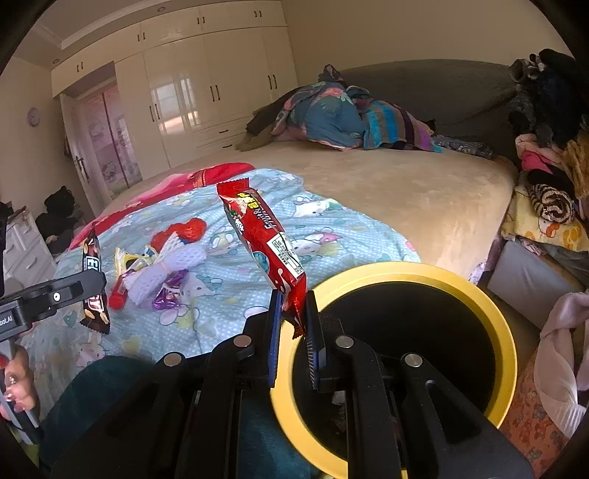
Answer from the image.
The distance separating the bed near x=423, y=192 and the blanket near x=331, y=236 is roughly 34.9 cm.
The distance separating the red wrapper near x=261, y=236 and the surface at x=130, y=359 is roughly 27.9 cm.
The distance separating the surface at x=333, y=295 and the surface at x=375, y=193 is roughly 39.2 cm.
